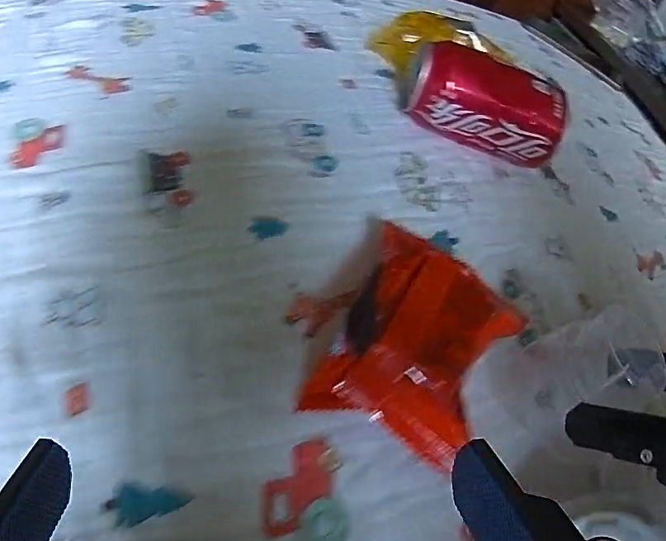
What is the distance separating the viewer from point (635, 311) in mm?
306

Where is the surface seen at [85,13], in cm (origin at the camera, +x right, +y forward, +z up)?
(-18.9, 33.7, 21.1)

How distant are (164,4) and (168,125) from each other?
17.4cm

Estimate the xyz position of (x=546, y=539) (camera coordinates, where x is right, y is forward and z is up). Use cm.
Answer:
(3.8, 7.3, -4.4)

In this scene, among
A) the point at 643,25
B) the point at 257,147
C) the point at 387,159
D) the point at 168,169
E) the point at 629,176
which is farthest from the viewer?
the point at 643,25

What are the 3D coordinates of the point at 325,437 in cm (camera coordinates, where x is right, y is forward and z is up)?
(-0.2, 19.2, -6.5)

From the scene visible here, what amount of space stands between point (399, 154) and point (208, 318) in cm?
17.3

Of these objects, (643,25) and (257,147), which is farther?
(643,25)

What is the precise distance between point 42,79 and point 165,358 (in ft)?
0.709

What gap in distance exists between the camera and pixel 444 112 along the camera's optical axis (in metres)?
0.316

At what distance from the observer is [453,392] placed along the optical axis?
0.179 meters

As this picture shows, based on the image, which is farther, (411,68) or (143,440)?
(411,68)

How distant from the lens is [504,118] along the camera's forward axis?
311 mm

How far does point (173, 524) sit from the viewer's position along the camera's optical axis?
0.509ft

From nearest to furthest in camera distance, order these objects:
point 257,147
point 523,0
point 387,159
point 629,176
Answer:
point 257,147, point 387,159, point 629,176, point 523,0

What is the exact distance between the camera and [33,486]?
79 millimetres

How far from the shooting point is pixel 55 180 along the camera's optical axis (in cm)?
22.9

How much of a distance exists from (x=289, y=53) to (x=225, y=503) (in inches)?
12.45

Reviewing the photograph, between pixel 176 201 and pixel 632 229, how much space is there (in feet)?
1.152

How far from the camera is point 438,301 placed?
0.201 metres

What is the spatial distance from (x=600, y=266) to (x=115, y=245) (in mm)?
303

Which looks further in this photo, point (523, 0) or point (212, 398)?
point (523, 0)

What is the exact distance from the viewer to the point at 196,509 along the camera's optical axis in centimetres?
16.1
